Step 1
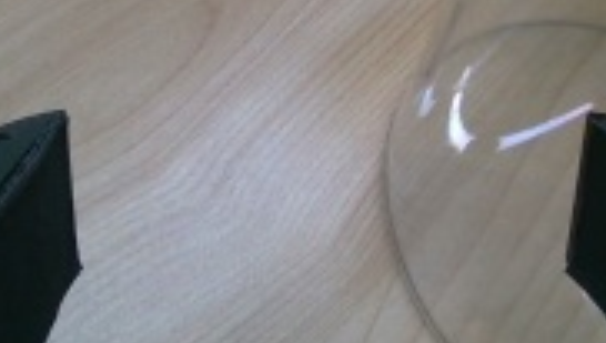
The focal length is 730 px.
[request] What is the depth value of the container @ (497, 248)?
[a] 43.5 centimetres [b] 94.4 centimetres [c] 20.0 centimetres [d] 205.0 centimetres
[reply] c
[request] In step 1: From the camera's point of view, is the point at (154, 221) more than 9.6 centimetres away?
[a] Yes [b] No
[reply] a
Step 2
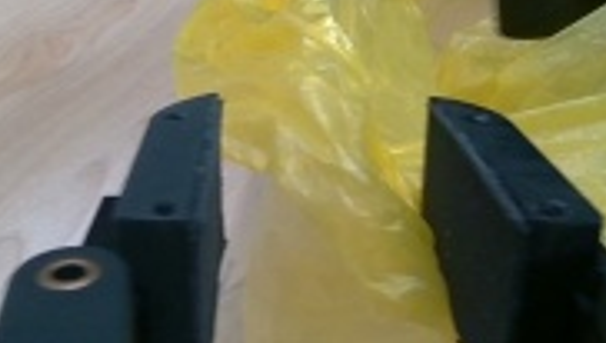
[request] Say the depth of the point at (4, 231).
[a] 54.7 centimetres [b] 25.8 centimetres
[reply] b
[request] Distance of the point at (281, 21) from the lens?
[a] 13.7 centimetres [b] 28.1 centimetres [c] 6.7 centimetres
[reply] a
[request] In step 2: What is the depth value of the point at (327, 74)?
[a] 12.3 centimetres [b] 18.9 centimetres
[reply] a
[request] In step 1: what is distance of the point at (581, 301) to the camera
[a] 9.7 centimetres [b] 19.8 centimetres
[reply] b
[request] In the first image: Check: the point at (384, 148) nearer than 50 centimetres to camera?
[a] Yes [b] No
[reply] a
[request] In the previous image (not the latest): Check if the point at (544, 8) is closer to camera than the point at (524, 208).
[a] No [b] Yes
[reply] a
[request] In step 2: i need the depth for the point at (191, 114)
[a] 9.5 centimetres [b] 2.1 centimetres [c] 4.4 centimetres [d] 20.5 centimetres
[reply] a
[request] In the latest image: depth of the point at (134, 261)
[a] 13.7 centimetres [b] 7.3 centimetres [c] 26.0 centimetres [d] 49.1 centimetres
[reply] b
